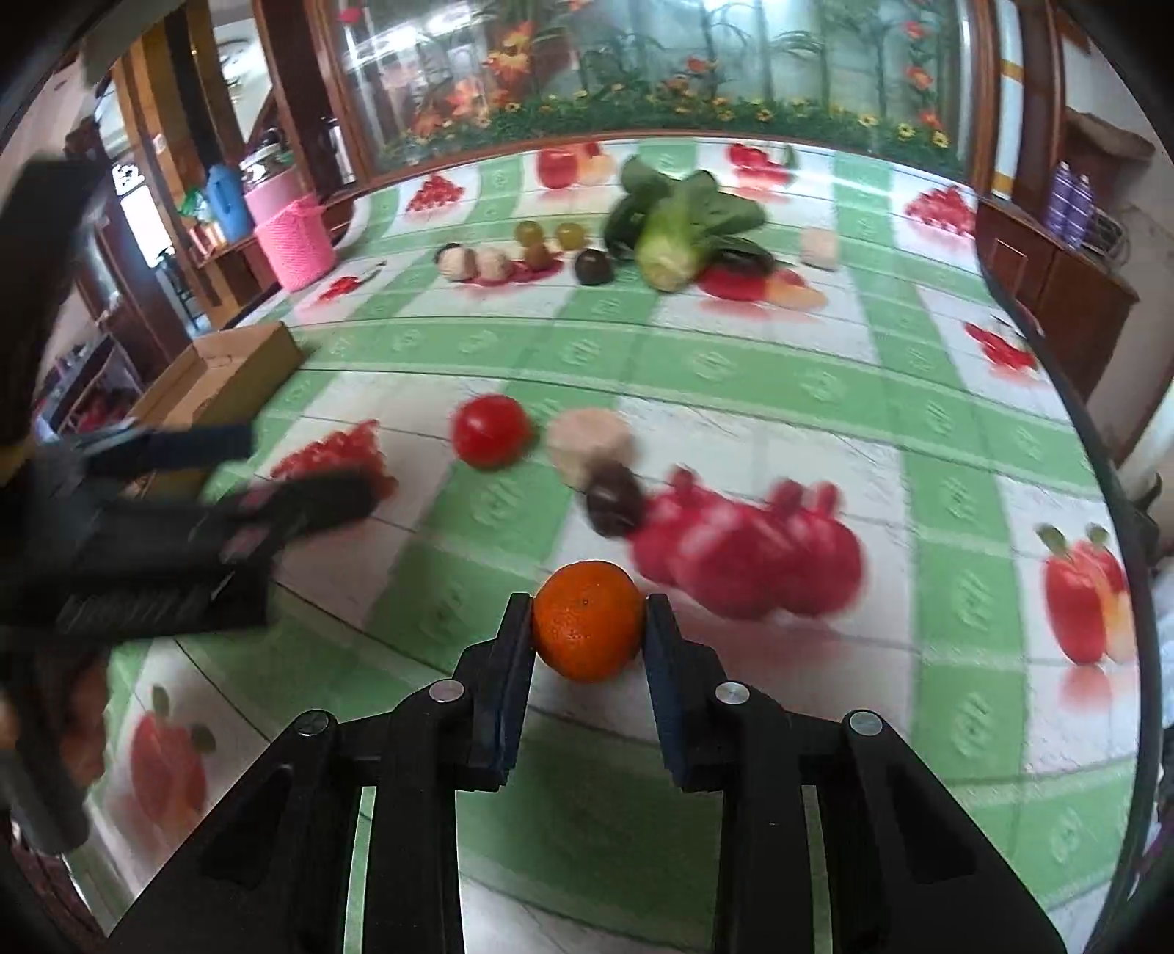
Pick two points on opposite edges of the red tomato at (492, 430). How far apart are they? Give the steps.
Physical size ≈ 3.3 cm
Edges: (454, 450), (527, 413)
Size in the image = √((527 - 454)² + (450 - 413)²) = 82 px
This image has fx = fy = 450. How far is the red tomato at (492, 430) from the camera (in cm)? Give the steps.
Depth = focal length × physical size / size in the image = 450 × 3.3 / 82 = 18.1 cm
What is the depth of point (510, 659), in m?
0.086
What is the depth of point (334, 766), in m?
0.056
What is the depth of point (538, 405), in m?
0.209
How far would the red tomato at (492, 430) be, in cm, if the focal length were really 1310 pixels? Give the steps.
Depth = focal length × physical size / size in the image = 1310 × 3.3 / 82 = 52.7 cm
